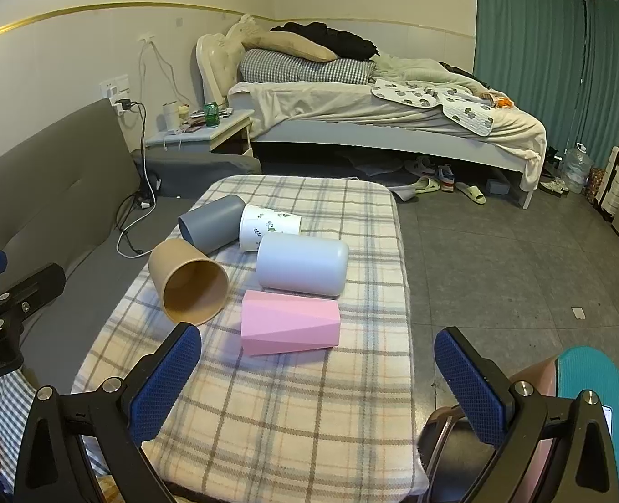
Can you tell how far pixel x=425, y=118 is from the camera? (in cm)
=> Depth: 129.5 centimetres.
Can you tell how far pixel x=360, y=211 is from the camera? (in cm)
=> Depth: 50.0 centimetres.
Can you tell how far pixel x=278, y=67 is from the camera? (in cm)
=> Depth: 145.0 centimetres.
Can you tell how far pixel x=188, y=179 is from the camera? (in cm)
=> Depth: 93.1 centimetres.
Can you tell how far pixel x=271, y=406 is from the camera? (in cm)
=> Depth: 24.2 centimetres.
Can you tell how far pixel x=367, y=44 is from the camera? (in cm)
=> Depth: 144.9 centimetres.
